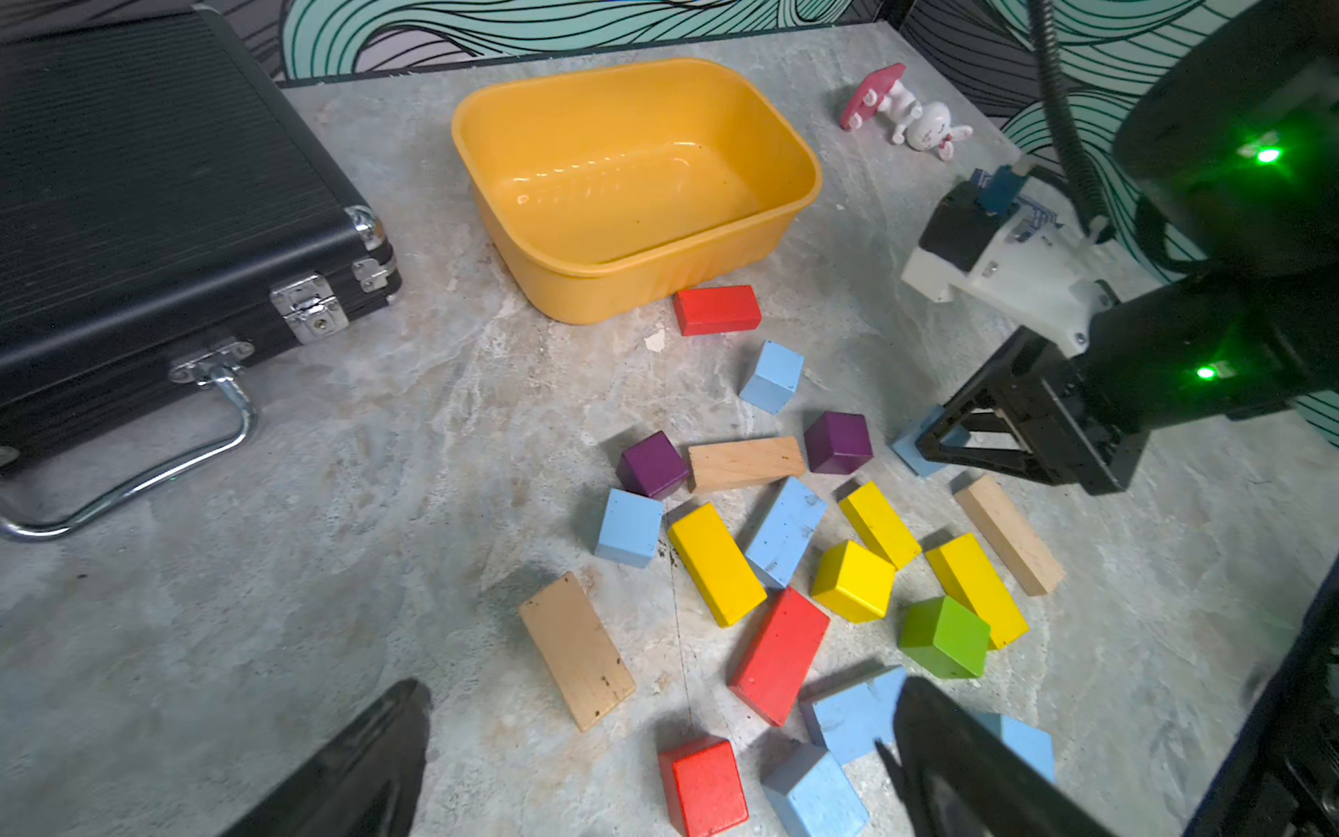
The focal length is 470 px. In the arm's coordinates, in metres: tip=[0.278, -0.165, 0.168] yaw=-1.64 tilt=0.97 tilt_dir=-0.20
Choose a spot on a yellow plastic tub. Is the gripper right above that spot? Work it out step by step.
Yellow plastic tub: at (644, 176)
Where the gripper would land: (605, 691)
Error right in the picture: about 0.014 m
Error up in the picture: about 0.365 m
Picture right, in the arm's axes = (cos(yaw), sin(yaw)) = (cos(-1.64), sin(-1.64)) = (-0.069, -0.998)
Picture up, in the arm's axes = (-sin(yaw), cos(yaw)) = (0.998, -0.069)
Move = error right * picture right + error up * picture up = 0.014 * (-0.069, -0.998) + 0.365 * (0.998, -0.069) = (0.363, -0.039) m
Goal = tip + move = (0.278, -0.165) + (0.363, -0.039) = (0.641, -0.204) m
Distance to move = sqrt(0.363^2 + (-0.039)^2) = 0.365 m
Lined up (within 0.02 m)? 0.365 >= 0.02, so no
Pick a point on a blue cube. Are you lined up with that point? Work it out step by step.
Blue cube: at (778, 367)
Where the gripper would land: (605, 691)
Error right in the picture: about 0.104 m
Error up in the picture: about 0.177 m
Picture right, in the arm's axes = (cos(yaw), sin(yaw)) = (cos(-1.64), sin(-1.64)) = (-0.069, -0.998)
Picture up, in the arm's axes = (-sin(yaw), cos(yaw)) = (0.998, -0.069)
Move = error right * picture right + error up * picture up = 0.104 * (-0.069, -0.998) + 0.177 * (0.998, -0.069) = (0.169, -0.116) m
Goal = tip + move = (0.278, -0.165) + (0.169, -0.116) = (0.447, -0.281) m
Distance to move = sqrt(0.169^2 + (-0.116)^2) = 0.205 m
Lined up (within 0.02 m)? 0.205 >= 0.02, so no
